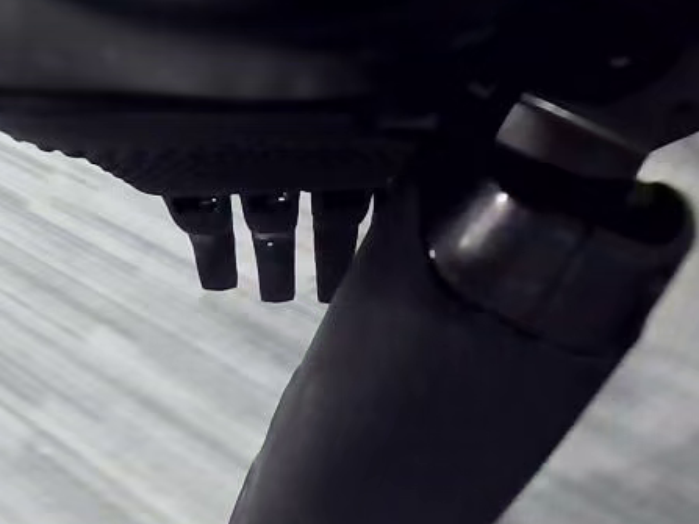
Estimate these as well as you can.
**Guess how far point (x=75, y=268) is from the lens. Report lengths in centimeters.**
Around 71.5 cm.

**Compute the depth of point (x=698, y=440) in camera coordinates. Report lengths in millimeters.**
Roughly 557 mm from the viewpoint.

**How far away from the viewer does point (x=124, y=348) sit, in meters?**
0.649 m from the camera.

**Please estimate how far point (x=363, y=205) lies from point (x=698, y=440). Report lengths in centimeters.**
Estimated: 63.9 cm.

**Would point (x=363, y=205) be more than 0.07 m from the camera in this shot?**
Yes

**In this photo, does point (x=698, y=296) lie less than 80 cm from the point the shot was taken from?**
Yes

